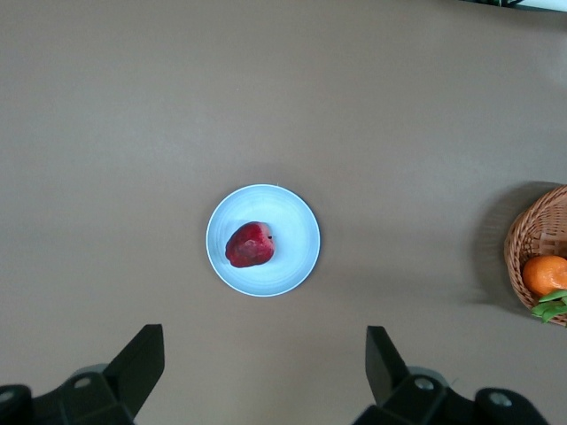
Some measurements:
Q1. The dark red apple — how far ahead of the fingertips along the approach axis? Use a full sentence.
A1. In the pointing direction, the distance still to close between the jaws and the dark red apple is 393 mm.

Q2. Should the hand be moved left or right to match up with the dark red apple? Use a full sentence.
A2. The dark red apple is positioned to the gripper's left.

